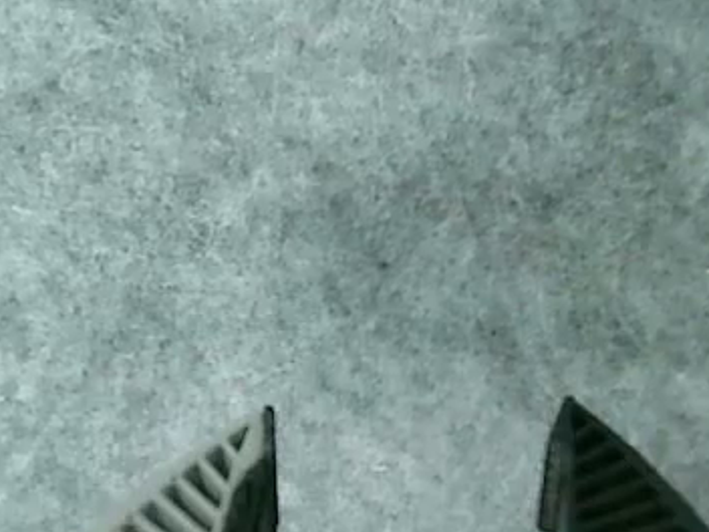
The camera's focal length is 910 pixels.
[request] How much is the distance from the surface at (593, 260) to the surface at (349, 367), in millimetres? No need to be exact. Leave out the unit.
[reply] 49
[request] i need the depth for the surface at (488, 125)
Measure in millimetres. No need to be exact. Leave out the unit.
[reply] 165
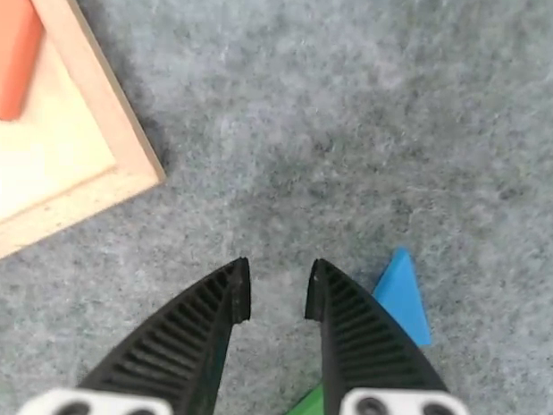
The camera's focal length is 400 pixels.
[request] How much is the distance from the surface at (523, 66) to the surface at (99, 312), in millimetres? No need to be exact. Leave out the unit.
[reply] 169
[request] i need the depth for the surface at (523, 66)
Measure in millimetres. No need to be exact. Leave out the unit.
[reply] 138
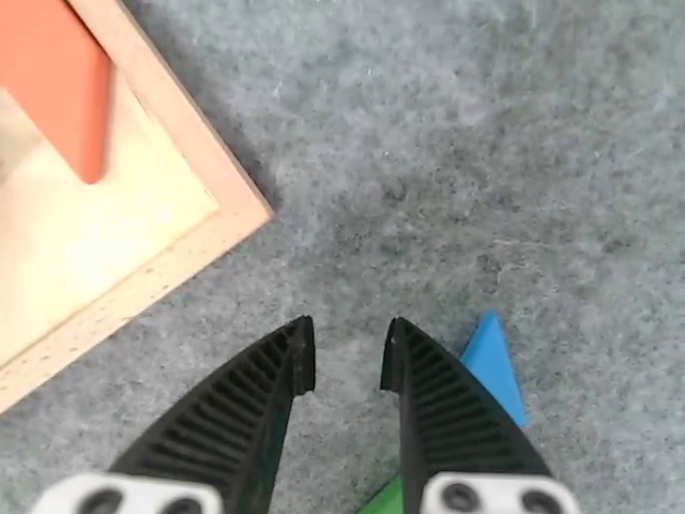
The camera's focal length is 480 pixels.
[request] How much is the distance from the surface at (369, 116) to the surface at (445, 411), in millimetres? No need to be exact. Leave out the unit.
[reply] 84
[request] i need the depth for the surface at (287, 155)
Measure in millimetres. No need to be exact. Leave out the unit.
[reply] 140
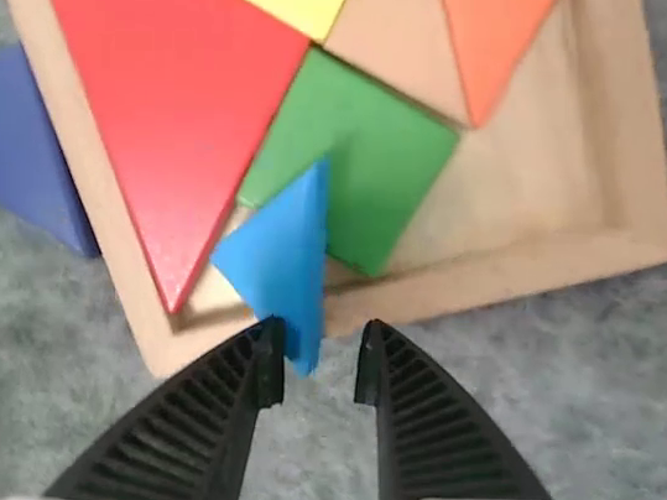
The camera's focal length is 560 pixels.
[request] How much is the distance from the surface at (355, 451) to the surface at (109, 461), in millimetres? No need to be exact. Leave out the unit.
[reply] 79
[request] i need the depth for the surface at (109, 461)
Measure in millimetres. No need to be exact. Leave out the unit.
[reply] 84
